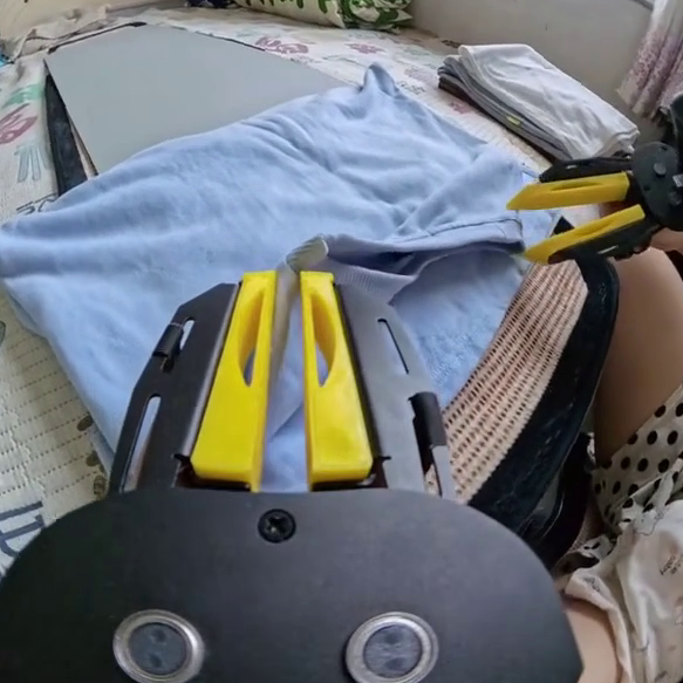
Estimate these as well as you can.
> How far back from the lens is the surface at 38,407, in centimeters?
about 28.4 cm
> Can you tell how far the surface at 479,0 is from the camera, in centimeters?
about 145.5 cm
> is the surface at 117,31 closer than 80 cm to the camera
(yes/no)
no
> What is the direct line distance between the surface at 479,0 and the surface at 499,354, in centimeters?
about 277.8 cm
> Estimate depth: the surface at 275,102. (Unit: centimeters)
about 63.4 cm
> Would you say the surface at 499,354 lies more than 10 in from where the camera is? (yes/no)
yes
